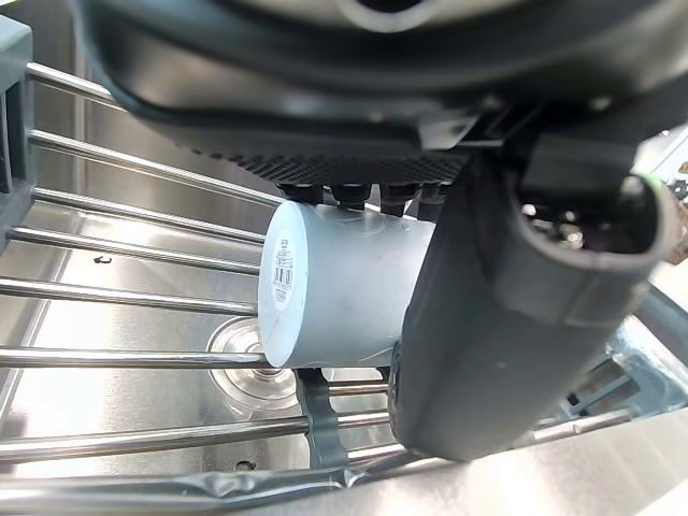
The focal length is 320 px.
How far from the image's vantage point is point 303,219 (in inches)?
3.81

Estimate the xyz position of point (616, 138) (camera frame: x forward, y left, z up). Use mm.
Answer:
(44, -35, 19)

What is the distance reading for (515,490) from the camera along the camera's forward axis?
90 millimetres

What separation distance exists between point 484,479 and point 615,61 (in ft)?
0.32

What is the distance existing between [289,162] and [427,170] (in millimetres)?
28

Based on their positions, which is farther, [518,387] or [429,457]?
[429,457]

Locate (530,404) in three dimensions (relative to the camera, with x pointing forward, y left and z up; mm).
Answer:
(66, -35, -27)

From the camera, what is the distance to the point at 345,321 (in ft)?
0.32

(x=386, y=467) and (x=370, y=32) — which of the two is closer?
(x=370, y=32)

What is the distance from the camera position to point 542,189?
0.155ft

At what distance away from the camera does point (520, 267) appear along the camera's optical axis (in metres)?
0.05

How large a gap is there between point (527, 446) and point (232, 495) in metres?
0.09

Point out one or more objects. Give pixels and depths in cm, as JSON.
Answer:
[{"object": "cup", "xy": [345, 290], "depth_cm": 9.5}]

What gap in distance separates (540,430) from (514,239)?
0.11 meters

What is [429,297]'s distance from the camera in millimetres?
65

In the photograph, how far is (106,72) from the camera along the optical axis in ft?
0.15

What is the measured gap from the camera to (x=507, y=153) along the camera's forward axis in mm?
50

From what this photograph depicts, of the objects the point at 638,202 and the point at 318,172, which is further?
the point at 318,172
